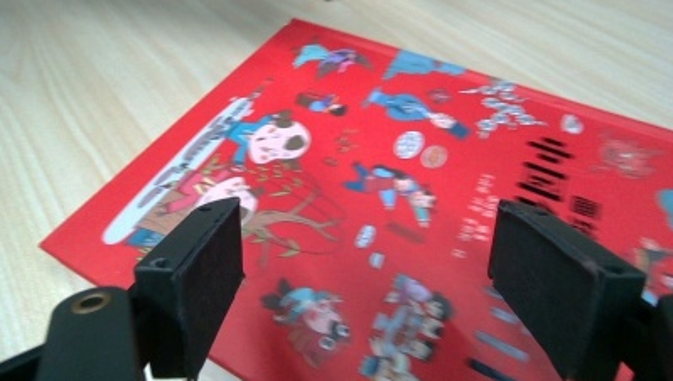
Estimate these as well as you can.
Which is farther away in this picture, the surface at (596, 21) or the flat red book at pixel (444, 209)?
The surface at (596, 21).
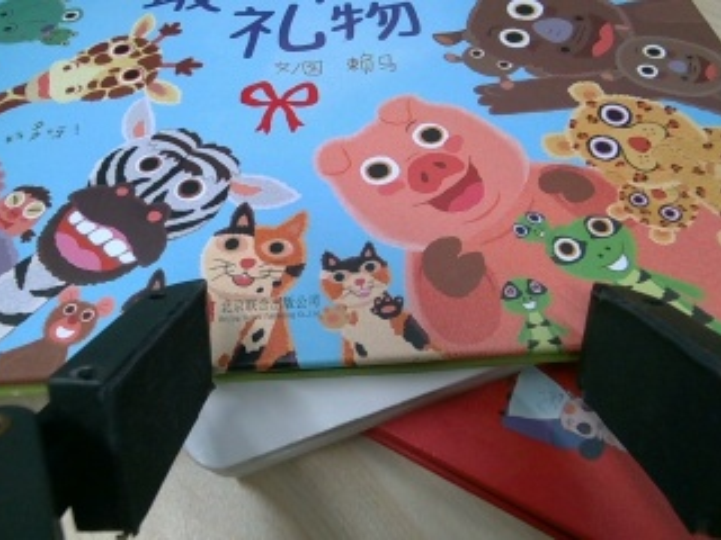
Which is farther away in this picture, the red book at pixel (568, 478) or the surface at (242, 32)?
The surface at (242, 32).
